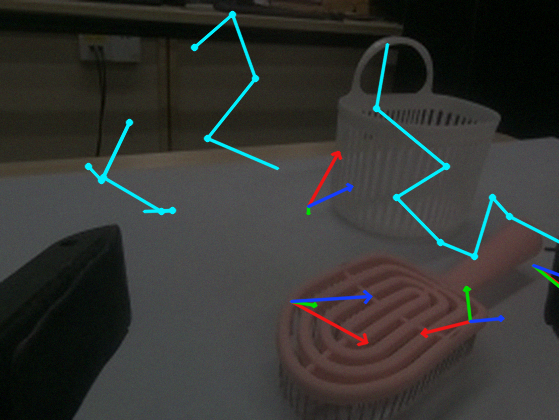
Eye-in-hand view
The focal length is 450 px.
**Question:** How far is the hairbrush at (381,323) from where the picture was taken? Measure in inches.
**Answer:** 8.3 inches.

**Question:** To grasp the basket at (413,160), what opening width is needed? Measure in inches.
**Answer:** 4.7 inches.

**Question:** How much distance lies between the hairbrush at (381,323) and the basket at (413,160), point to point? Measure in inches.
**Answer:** 5.8 inches.

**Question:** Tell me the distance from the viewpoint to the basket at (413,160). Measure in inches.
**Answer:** 12.6 inches.

